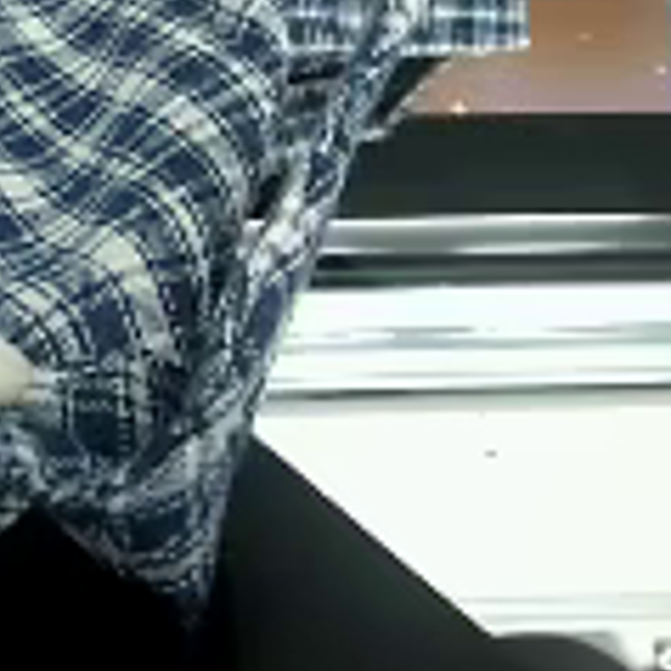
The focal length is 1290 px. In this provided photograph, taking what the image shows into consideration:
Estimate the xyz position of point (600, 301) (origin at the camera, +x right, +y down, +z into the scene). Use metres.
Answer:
(0.093, -0.012, 0.474)

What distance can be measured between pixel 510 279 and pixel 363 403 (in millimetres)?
68

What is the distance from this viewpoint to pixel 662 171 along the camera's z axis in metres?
0.465

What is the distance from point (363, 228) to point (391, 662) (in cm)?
36.7

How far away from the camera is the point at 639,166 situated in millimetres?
464

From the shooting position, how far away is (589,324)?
476 mm

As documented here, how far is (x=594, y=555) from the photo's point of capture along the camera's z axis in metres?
0.495

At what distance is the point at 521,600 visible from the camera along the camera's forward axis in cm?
49.6

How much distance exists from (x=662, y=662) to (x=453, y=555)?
0.288 ft

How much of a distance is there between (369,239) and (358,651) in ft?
1.203

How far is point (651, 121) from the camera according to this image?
460 millimetres

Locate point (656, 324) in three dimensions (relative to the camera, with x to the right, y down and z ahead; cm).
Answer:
(11.3, -0.4, 47.8)

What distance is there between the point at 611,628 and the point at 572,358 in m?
0.105

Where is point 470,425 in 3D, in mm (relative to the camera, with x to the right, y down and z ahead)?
(49, 33, 481)

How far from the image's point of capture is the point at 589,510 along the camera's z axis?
49.1cm

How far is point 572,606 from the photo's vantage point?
0.498 metres

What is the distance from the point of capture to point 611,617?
0.500 m

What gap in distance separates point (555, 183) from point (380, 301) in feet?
0.240
